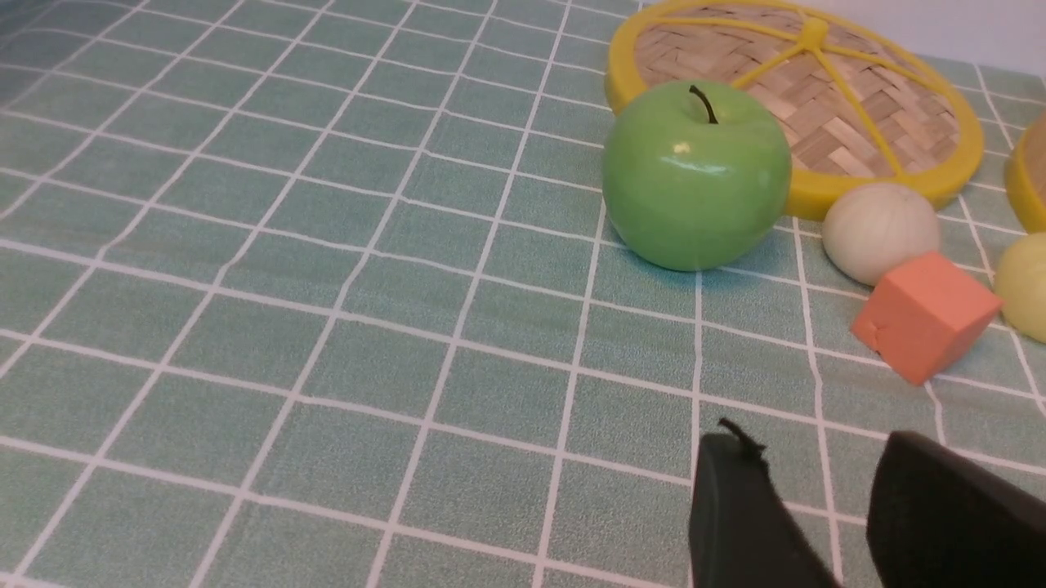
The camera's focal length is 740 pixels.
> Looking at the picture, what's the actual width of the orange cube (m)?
0.042 metres
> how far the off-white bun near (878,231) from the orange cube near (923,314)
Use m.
0.051 metres
